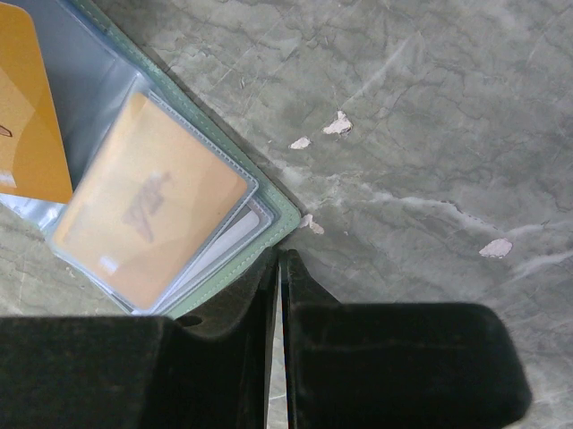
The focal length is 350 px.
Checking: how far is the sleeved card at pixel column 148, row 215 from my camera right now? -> Around 14.5 cm.
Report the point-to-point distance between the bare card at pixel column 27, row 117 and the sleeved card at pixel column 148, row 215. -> Around 5.3 cm.
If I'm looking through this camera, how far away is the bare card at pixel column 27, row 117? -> Around 12.0 cm.
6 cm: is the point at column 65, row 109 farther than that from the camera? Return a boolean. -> True
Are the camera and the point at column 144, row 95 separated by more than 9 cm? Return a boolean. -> True
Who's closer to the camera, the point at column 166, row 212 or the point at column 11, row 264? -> The point at column 166, row 212.
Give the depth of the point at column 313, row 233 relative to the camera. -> Around 14.6 cm.
